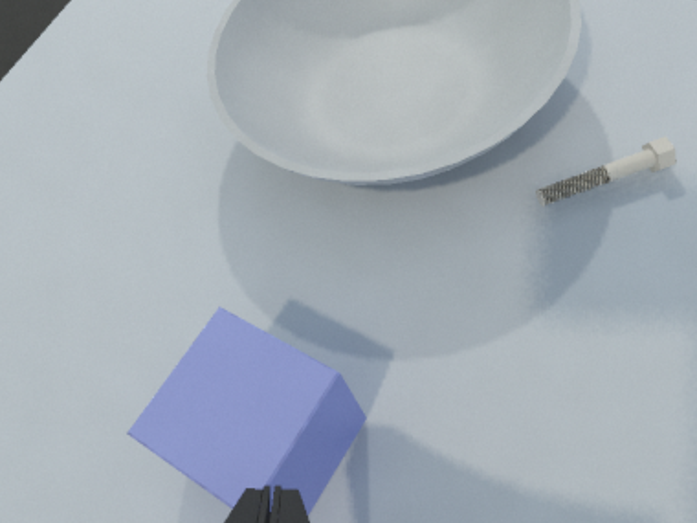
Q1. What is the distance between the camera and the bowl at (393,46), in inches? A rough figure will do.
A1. Depth: 10 in.

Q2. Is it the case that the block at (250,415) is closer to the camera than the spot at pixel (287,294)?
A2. Yes

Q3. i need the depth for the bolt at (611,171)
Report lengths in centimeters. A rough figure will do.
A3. About 21 cm.

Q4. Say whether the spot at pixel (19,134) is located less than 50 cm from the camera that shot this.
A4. Yes

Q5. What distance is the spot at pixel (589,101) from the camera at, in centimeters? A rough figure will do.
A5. I'd estimate 24 cm.

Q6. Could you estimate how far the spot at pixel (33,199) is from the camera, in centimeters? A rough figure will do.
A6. It's roughly 27 cm from the lens.

